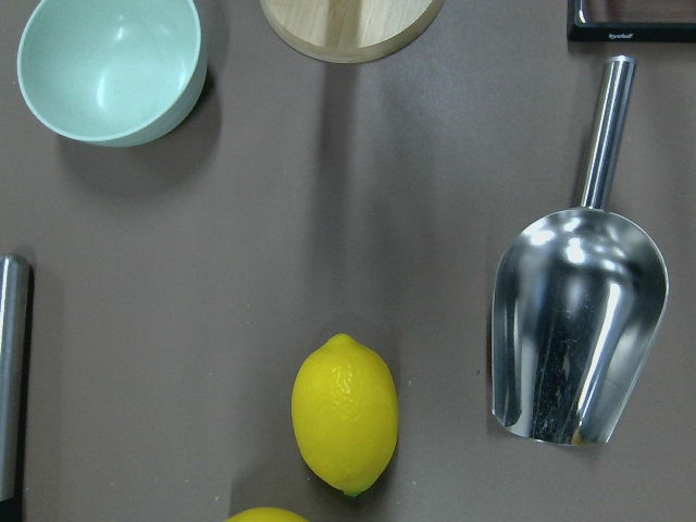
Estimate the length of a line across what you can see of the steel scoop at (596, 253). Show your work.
True span ≈ 8.6 cm
Endpoints: (524, 228), (668, 279)
Span in the image = √((668 - 524)² + (279 - 228)²) = 153 px
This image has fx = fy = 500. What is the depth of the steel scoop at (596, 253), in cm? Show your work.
Distance = focal length × true span / span in the image = 500 × 8.6 / 153 = 28.1 cm
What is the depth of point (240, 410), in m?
0.35
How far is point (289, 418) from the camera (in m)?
0.35
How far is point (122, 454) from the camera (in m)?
0.36
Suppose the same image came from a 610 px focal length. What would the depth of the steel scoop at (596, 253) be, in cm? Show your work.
Distance = focal length × true span / span in the image = 610 × 8.6 / 153 = 34.3 cm
